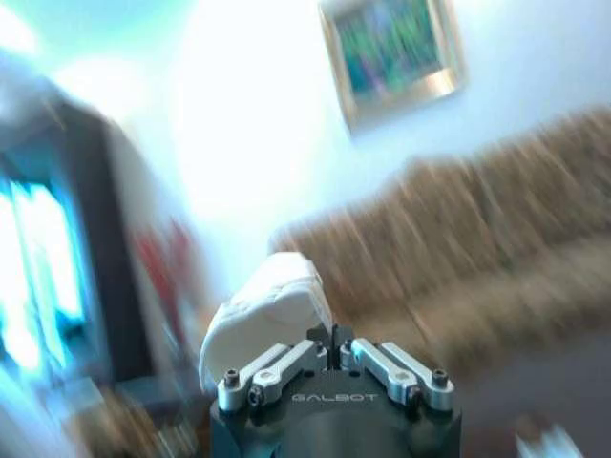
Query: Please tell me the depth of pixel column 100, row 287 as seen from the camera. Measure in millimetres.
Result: 2067
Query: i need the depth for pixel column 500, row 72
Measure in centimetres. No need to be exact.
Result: 201
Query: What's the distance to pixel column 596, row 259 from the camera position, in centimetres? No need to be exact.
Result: 124
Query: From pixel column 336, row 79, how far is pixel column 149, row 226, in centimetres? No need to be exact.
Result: 166
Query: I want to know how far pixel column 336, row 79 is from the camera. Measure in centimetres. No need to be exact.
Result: 215
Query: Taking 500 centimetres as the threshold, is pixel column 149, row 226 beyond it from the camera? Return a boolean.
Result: false
